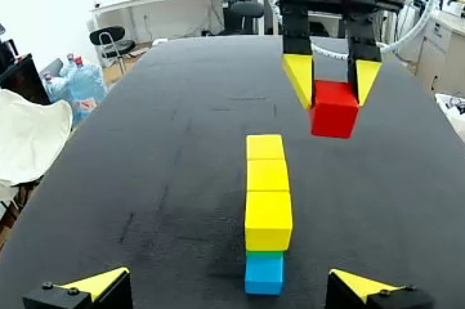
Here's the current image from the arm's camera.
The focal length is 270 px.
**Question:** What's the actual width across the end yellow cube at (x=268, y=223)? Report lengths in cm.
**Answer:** Probably around 3.0 centimetres.

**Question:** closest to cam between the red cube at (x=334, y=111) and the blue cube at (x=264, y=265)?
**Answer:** The red cube, I think.

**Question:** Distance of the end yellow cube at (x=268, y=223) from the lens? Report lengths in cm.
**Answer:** 17.2 centimetres or so.

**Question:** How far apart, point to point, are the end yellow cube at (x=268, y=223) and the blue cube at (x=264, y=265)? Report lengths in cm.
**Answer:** Roughly 5.7 centimetres.

